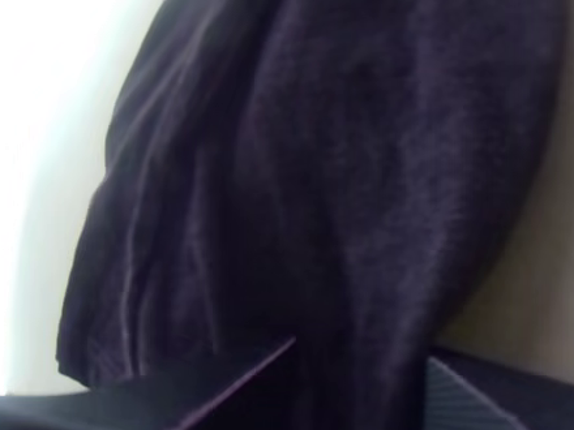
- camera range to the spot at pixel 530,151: 10 cm
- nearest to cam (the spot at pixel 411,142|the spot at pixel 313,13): the spot at pixel 411,142
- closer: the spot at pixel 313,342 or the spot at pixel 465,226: the spot at pixel 465,226
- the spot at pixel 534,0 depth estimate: 10 cm
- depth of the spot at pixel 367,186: 12 cm
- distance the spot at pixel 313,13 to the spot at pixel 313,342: 10 cm
